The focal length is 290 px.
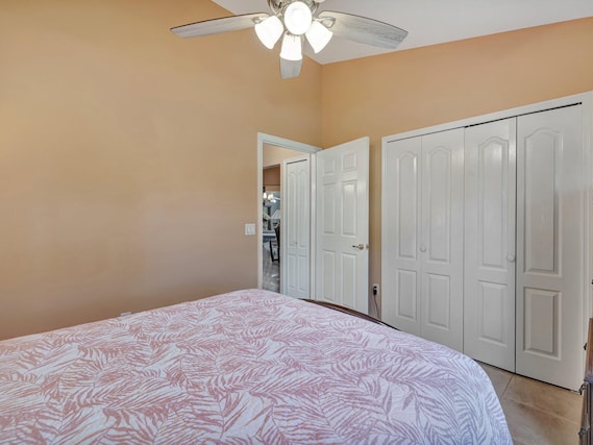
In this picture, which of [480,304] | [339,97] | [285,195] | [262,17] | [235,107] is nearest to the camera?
[262,17]

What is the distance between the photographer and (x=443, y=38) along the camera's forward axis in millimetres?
2461

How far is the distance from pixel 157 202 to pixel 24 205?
75 centimetres

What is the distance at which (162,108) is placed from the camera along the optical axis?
2.31 m

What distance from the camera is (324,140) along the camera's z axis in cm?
358

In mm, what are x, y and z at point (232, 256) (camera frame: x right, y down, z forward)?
(-591, 324, 2748)

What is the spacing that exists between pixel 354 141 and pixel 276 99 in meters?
0.94

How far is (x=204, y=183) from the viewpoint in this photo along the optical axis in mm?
2559

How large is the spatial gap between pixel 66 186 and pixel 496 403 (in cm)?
249

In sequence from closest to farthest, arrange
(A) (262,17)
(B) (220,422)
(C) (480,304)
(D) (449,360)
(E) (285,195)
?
(B) (220,422), (D) (449,360), (A) (262,17), (C) (480,304), (E) (285,195)

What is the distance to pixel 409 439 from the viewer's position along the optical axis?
690 mm

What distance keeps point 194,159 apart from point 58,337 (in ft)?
5.28

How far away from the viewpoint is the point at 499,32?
223cm

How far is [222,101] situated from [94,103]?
100cm

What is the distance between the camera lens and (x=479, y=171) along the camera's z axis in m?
2.32

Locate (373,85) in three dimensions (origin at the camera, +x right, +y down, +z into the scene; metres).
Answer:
(0.83, -1.45, 3.06)

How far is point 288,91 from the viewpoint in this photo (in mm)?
3188

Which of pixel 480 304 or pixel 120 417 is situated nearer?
pixel 120 417

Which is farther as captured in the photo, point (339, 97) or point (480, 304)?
point (339, 97)

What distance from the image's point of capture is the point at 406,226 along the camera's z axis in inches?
110

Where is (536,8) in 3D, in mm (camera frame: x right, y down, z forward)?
(1631, -1451, 1905)

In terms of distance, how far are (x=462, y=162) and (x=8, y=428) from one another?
2869 millimetres

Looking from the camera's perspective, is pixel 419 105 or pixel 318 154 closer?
pixel 419 105
